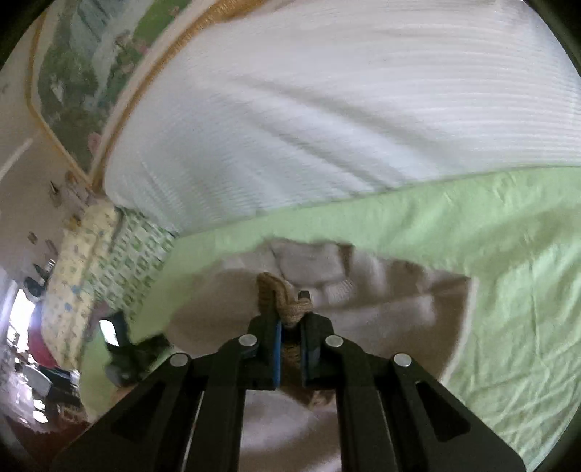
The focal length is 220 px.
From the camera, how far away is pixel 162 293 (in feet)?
1.802

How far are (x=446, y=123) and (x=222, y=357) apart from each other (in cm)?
32.6

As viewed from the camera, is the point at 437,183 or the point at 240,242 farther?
the point at 240,242

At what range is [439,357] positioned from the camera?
17.3 centimetres

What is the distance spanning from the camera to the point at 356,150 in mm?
284

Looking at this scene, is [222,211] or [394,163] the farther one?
[222,211]

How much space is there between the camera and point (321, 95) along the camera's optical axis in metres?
0.232

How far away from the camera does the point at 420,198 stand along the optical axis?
11.27 inches

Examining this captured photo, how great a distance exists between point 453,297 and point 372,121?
0.235m

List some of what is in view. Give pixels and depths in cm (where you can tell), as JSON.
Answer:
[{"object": "beige garment", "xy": [380, 313], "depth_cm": 25.1}, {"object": "light green bed sheet", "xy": [489, 260]}, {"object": "striped white pillow", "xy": [326, 108], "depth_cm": 24.5}]

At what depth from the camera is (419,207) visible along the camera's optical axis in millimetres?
286

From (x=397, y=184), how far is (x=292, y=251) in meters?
0.204

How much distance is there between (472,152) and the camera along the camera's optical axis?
0.705 feet

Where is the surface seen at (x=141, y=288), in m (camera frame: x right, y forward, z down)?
(-0.473, 0.596, 0.148)

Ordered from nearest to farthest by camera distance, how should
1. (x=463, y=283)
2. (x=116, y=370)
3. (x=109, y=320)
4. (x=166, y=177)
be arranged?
(x=463, y=283), (x=116, y=370), (x=109, y=320), (x=166, y=177)

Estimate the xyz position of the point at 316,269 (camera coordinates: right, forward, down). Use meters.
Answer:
(0.042, 0.344, 0.042)

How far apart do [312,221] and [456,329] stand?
0.279m

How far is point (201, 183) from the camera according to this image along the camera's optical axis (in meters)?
0.407
